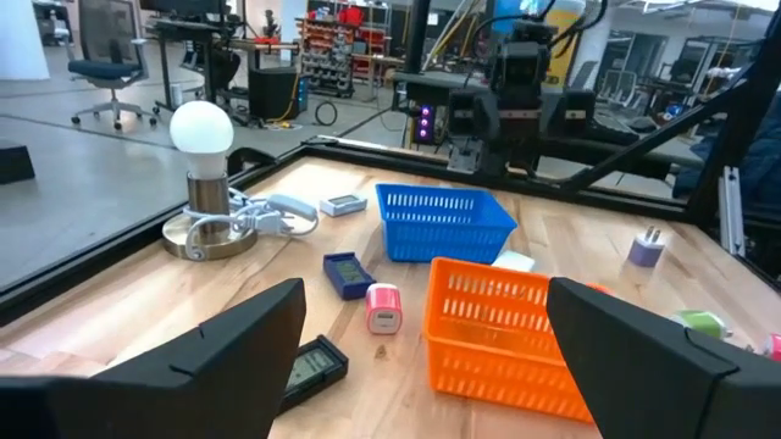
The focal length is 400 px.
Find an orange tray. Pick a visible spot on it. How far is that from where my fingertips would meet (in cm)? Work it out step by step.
Where the fingertips would meet: at (430, 292), depth ≈ 11.0 cm
Orange tray: at (497, 364), depth ≈ 25.4 cm
Ahead = object depth − fingertip depth = 25.4 − 11.0 = 14.4 cm
Right of the fingertips ≈ 5.6 cm
Down from the fingertips ≈ 7.2 cm
Straight-line distance = √(ahead² + right² + down²) = √(14.4² + 5.6² + 7.2²) = 17.0 cm
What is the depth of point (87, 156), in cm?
310.2
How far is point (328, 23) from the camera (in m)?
4.607
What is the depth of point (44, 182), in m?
2.610
